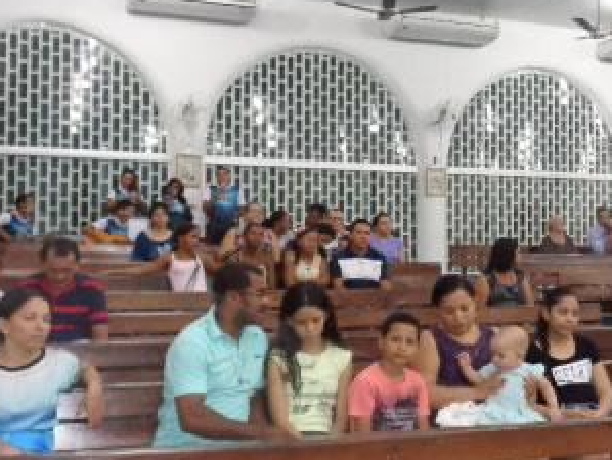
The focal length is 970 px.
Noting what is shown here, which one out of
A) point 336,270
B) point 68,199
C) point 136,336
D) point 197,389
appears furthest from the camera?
point 68,199

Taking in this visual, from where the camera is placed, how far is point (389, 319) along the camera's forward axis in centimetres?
272

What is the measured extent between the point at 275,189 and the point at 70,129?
2023 mm

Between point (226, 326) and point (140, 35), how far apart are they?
6998 millimetres

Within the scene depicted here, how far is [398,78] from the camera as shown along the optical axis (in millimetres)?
10186

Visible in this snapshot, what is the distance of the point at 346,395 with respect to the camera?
2792 millimetres

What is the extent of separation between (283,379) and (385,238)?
14.7 feet

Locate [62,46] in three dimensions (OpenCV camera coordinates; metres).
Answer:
(-2.21, -1.69, 9.17)

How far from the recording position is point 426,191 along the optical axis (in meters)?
10.3

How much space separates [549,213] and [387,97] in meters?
2.35

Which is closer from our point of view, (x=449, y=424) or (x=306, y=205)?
(x=449, y=424)

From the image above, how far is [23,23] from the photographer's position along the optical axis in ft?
29.6

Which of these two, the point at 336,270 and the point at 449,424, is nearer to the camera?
the point at 449,424

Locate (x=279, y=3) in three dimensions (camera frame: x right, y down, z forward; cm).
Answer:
(-26, -229, 980)

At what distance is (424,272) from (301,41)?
4.16 m

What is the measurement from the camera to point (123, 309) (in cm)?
451

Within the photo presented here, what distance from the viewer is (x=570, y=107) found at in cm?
1102

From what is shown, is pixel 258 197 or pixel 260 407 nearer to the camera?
pixel 260 407

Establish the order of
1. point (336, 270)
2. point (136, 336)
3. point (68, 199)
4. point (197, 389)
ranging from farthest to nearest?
1. point (68, 199)
2. point (336, 270)
3. point (136, 336)
4. point (197, 389)

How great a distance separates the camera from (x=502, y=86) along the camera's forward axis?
10.6 metres

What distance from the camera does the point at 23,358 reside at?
2561 mm

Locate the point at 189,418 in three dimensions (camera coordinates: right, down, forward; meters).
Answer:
(-0.30, 0.50, 2.64)

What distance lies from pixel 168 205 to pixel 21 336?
219 inches
